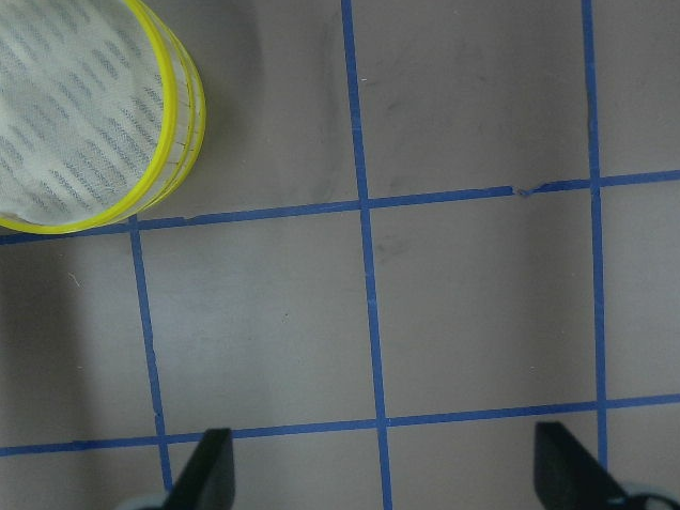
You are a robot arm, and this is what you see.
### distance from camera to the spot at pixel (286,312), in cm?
53.0 cm

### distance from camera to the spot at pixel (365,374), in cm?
53.5 cm

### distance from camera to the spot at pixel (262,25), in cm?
49.2 cm

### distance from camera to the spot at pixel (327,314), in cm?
52.8 cm

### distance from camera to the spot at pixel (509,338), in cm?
52.4 cm

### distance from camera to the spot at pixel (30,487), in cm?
56.7 cm

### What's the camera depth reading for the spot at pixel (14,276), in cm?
53.5 cm

